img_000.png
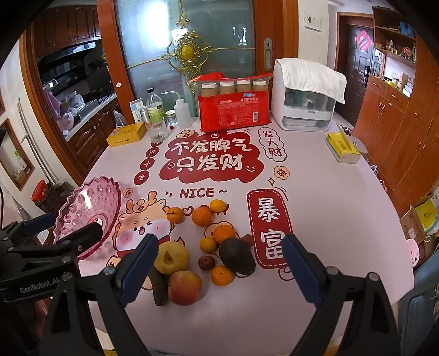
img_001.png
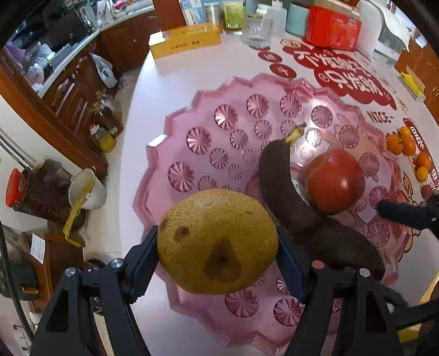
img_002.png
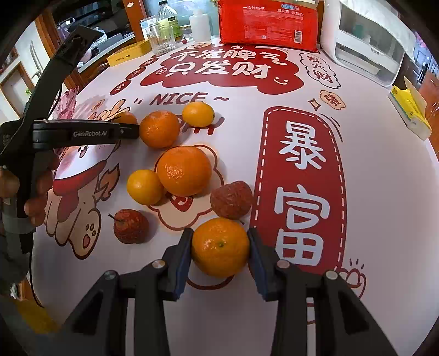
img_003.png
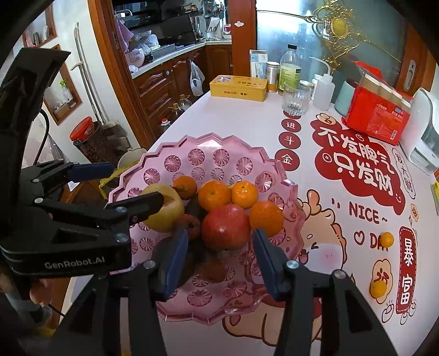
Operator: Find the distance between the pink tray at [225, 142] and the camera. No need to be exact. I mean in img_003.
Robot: 27 centimetres
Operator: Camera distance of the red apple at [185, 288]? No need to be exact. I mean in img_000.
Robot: 22 centimetres
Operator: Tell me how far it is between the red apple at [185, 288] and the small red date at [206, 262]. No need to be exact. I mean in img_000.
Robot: 7 centimetres
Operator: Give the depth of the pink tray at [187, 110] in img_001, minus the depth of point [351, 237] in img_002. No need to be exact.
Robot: 5 centimetres
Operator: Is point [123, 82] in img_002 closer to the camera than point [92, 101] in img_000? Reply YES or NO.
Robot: YES
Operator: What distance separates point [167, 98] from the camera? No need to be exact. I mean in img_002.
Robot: 23 centimetres
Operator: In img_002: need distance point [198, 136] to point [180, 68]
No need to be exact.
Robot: 23 centimetres
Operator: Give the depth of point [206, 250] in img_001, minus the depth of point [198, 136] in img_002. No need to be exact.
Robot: -10 centimetres
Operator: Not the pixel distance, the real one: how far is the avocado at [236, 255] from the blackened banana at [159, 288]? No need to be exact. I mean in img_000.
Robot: 16 centimetres
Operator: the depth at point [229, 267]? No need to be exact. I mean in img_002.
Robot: 9 centimetres
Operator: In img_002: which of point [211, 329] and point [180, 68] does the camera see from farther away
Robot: point [180, 68]
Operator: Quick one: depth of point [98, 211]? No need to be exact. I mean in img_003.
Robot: 8 centimetres
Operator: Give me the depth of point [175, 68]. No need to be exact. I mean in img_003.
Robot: 123 centimetres
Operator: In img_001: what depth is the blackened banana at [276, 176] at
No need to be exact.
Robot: 17 centimetres
